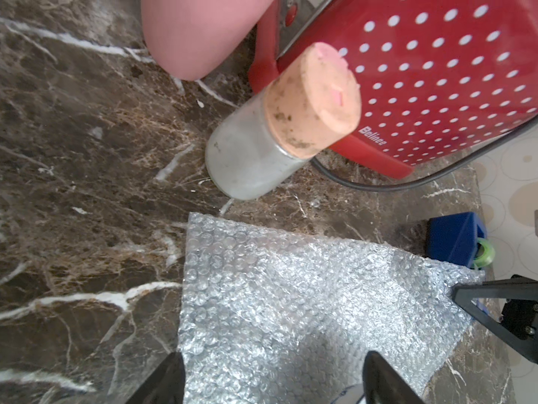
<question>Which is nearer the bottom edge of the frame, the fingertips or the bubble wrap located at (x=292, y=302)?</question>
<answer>The fingertips</answer>
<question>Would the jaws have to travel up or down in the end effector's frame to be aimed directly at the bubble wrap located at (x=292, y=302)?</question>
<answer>Down</answer>
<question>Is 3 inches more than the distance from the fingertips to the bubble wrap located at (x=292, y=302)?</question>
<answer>No</answer>
